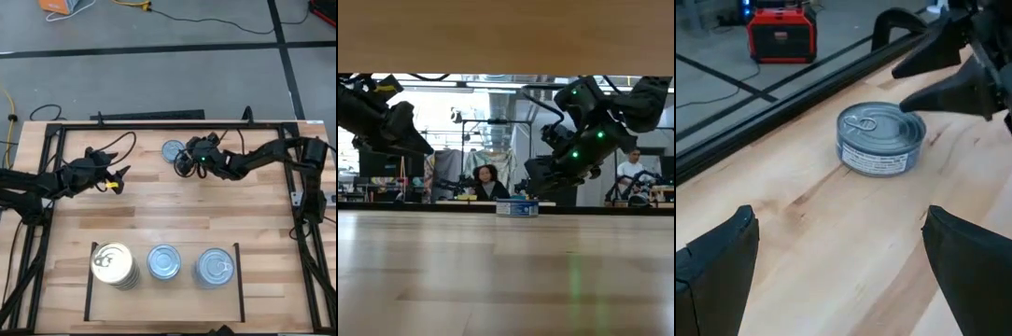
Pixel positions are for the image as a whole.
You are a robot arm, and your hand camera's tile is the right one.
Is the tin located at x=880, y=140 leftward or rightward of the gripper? Pretty sure it's right.
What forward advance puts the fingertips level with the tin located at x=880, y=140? 0.185 m from the fingertips.
